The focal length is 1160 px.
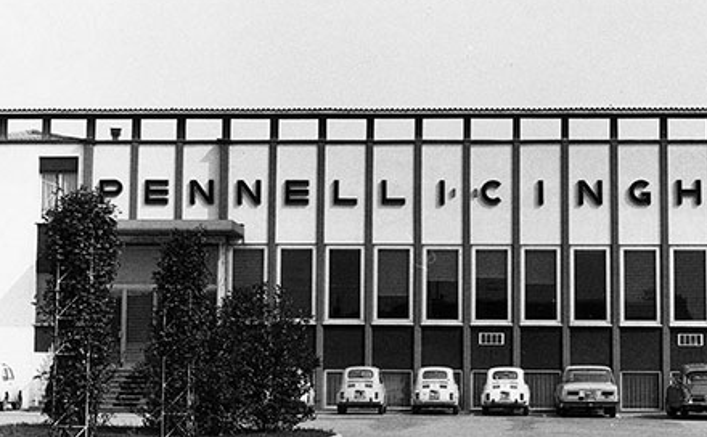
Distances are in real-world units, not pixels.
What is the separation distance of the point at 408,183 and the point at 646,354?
1069 centimetres

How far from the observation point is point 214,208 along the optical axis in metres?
43.2

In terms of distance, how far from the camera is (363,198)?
4288 cm

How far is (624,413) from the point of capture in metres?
39.4

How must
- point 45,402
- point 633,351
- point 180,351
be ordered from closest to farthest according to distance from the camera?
point 45,402 → point 180,351 → point 633,351

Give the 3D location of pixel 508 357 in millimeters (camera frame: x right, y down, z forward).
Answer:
(5637, 5059, 41709)

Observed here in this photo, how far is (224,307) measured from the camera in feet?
83.8

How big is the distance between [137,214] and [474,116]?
1293cm

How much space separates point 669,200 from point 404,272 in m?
10.1

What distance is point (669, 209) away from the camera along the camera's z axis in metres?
41.6

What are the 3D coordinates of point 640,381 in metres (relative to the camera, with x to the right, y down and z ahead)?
(10.32, 5.87, 40.85)

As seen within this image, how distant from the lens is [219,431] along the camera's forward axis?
24.0 metres

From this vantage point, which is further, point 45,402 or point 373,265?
point 373,265

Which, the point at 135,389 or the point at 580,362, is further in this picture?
the point at 580,362

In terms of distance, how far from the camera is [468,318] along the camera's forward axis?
138 feet

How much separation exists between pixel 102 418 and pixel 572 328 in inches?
997

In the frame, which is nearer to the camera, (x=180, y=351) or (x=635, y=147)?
(x=180, y=351)

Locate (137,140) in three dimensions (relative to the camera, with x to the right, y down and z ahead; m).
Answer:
(-7.95, -2.86, 43.75)

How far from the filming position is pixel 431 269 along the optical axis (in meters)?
42.5

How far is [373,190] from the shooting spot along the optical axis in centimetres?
4289

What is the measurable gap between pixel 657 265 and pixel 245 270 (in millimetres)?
15124

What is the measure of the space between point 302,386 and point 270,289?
2.47 meters

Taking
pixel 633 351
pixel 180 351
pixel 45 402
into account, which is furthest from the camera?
pixel 633 351
